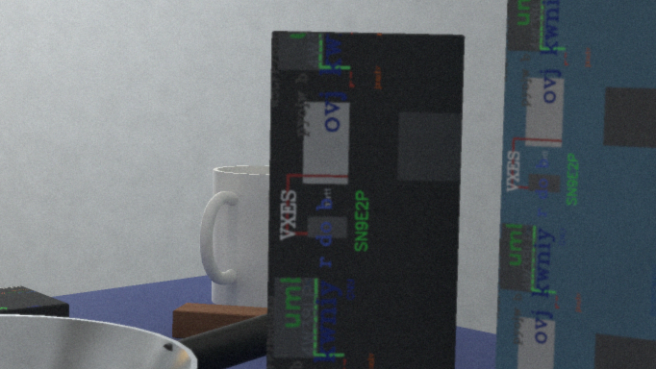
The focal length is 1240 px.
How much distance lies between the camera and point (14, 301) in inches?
32.78

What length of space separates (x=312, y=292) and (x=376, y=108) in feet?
0.25

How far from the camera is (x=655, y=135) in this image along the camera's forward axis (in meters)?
0.41

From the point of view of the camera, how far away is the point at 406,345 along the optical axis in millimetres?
484

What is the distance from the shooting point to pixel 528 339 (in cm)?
43.5

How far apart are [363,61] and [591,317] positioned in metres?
0.13

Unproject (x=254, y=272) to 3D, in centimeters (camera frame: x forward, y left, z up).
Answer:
(96.1, 5.7, -6.8)

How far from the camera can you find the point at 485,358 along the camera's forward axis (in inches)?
32.29

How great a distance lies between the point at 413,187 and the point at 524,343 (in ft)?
0.26

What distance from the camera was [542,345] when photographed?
1.421 feet

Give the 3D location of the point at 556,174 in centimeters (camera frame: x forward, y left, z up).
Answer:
(42.6, -7.8, 0.3)

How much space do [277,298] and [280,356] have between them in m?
0.02

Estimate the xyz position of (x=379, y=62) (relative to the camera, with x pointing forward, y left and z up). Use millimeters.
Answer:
(473, -20, 46)

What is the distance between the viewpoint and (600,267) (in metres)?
0.42

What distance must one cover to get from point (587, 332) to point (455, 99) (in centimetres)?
10.5

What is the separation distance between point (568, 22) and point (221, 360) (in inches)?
12.19

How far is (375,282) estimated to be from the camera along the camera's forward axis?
0.48 m

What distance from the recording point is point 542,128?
0.43m
